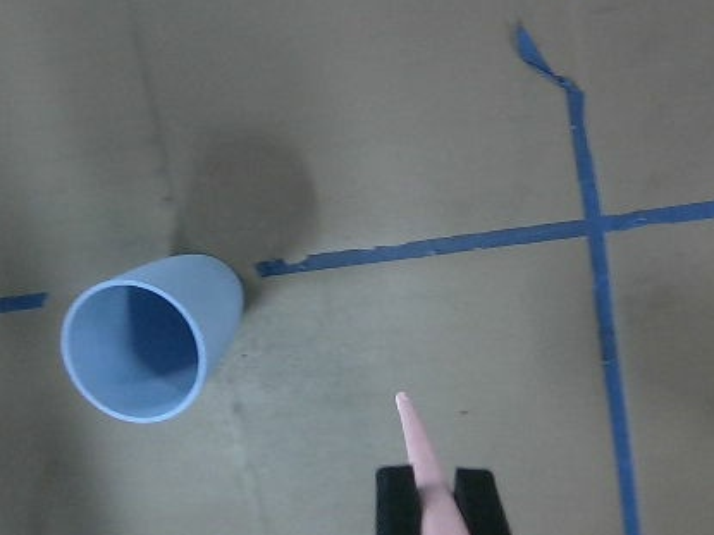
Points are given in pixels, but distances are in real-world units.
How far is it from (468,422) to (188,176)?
0.771 ft

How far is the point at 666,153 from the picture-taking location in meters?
0.440

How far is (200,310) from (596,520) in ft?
0.936

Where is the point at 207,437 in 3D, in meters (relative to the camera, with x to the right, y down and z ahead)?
(-0.101, 0.115, 0.548)

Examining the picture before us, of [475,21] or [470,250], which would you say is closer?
[475,21]

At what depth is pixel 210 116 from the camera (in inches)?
19.11

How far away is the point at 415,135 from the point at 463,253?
0.077 metres

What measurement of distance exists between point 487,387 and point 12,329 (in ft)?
1.062

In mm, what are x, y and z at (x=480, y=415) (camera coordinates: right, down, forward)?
(78, 93, 505)

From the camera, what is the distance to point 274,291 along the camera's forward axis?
0.509m

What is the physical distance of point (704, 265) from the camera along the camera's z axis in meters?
0.453

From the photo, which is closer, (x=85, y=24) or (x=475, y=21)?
(x=475, y=21)

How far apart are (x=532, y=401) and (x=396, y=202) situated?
0.494ft

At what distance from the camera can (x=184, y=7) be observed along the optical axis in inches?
18.50

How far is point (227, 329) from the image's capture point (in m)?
0.460

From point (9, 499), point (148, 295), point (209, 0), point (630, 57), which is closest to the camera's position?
point (630, 57)

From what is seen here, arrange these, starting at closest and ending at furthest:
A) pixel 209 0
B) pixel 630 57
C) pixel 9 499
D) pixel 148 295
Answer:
pixel 630 57
pixel 209 0
pixel 148 295
pixel 9 499

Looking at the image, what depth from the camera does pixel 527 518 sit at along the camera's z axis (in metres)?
0.518

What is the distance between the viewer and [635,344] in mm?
473

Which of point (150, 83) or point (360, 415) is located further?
point (360, 415)

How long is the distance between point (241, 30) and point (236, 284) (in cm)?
15.4

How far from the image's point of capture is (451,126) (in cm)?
45.9

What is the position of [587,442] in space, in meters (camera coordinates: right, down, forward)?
(0.143, 0.109, 0.496)
